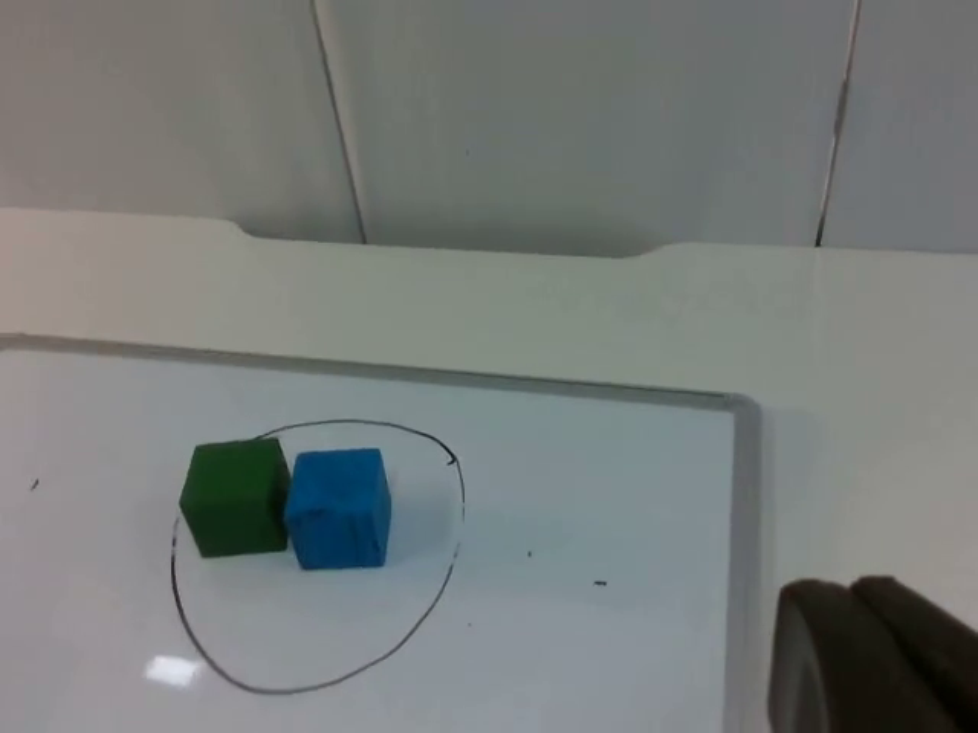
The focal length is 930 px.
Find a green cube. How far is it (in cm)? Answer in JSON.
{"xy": [236, 487], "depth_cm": 52.0}
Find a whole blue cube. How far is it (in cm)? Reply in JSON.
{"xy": [338, 504], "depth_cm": 50.3}
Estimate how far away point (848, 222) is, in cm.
74.7
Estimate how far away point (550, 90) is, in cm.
72.3
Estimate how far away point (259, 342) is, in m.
0.716
